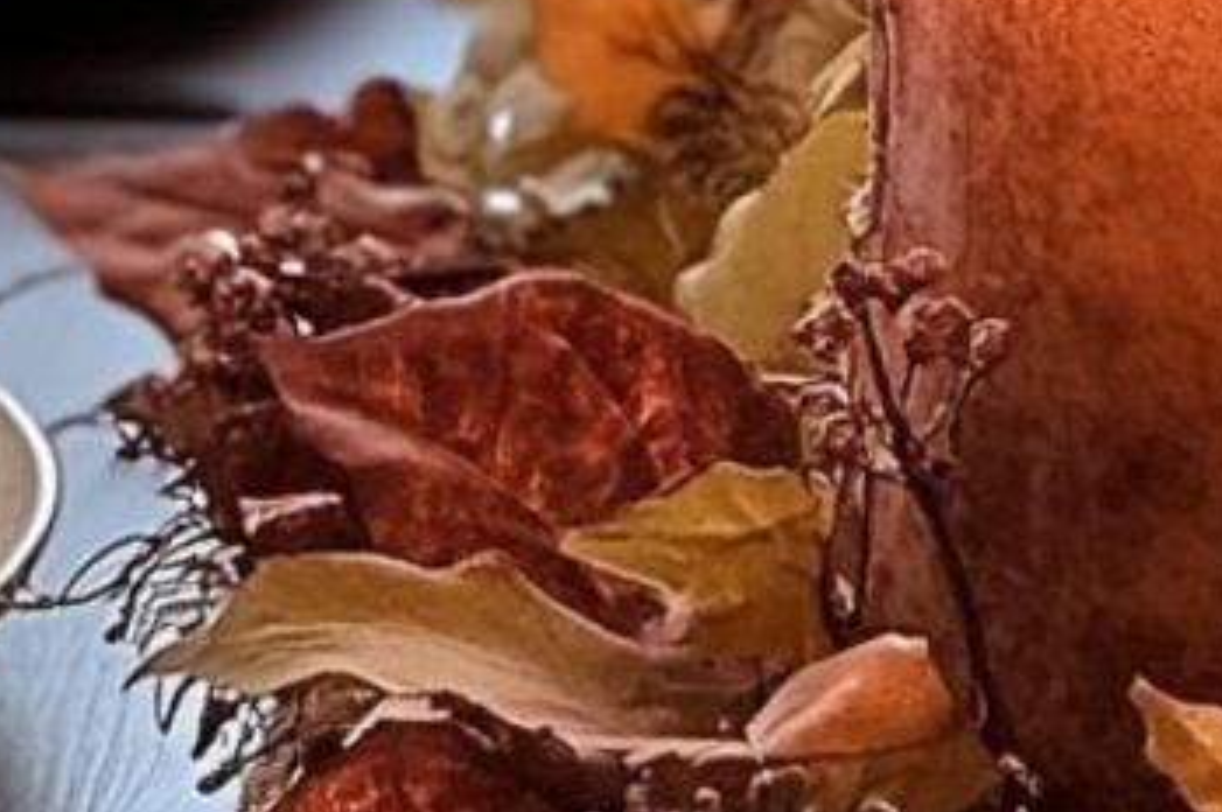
### Find the distance between the red leaf located at x=516, y=418 and the camera. A rough figure will do.
115cm.

